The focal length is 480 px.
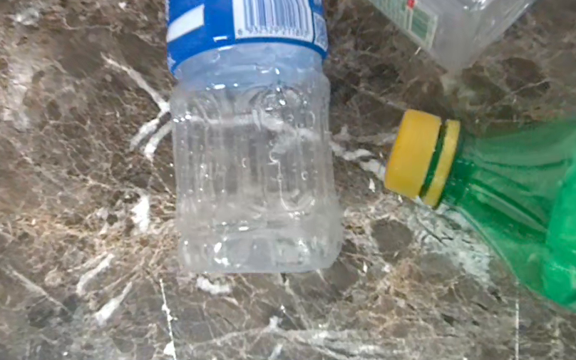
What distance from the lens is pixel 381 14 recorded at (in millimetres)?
219

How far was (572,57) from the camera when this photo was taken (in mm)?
209

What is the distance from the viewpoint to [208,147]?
0.560ft

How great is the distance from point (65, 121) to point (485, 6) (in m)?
0.193

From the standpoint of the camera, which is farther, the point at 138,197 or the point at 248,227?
the point at 138,197

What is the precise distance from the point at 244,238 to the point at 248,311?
6.3 cm

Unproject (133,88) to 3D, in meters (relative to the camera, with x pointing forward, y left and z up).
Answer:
(0.229, 0.077, 0.043)

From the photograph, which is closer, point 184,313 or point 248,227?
point 248,227

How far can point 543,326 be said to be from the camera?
204 millimetres

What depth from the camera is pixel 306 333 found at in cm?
21.3

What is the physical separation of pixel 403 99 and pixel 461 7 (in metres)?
0.059

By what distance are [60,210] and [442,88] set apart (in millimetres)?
186

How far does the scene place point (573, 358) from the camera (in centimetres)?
20.3

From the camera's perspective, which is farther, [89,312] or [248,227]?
[89,312]

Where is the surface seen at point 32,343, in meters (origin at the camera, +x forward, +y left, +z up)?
(0.226, 0.122, -0.072)

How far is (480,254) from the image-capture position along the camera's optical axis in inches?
8.21

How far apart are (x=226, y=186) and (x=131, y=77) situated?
9.7cm

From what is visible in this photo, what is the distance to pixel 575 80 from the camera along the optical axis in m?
0.209

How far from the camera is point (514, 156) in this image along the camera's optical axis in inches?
6.69

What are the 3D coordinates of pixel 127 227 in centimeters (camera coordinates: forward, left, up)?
(22.5, 7.7, -2.0)
